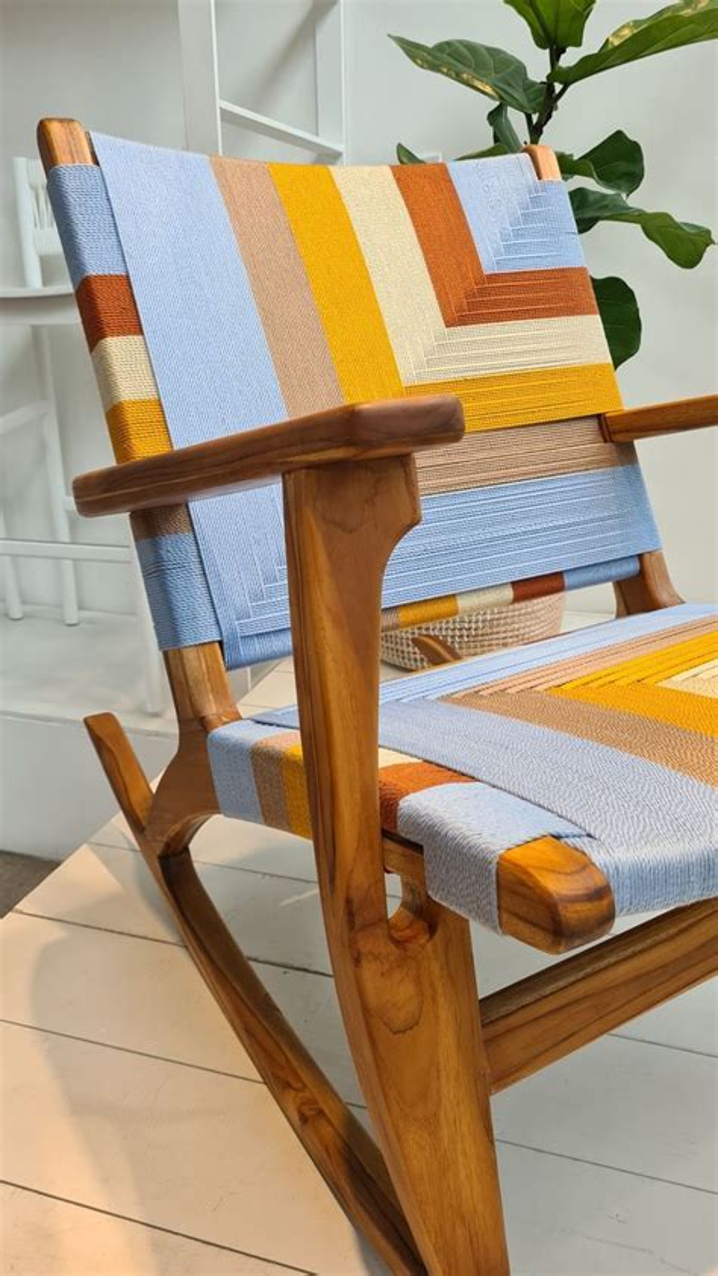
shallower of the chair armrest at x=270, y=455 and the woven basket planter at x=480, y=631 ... chair armrest
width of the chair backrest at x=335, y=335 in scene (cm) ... 54.4
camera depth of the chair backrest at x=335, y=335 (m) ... 1.624
